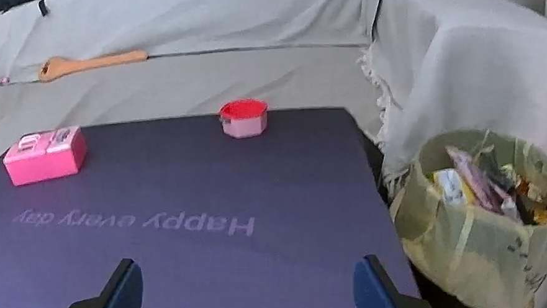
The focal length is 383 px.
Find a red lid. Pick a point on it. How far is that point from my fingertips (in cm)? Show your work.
Where the fingertips would meet: pixel (245, 271), depth: about 13.1 cm
Red lid: pixel (244, 110), depth: about 56.2 cm
Forward = object depth - fingertip depth = 56.2 - 13.1 = 43.1 cm
Right of the fingertips: about -0.1 cm
Down from the fingertips: about -12.6 cm
Total distance = sqrt(forward^2 + right^2 + down^2) = sqrt(43.1^2 + (-0.1)^2 + (-12.6)^2) = 44.9 cm
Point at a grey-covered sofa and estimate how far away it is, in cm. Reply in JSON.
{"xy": [156, 37], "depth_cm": 110.8}
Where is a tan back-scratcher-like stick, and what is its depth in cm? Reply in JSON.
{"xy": [91, 66], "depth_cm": 111.7}
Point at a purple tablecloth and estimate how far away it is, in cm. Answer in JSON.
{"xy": [187, 273], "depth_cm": 30.9}
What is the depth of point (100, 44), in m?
1.143
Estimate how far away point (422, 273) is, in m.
0.358
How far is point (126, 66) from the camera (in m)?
1.019
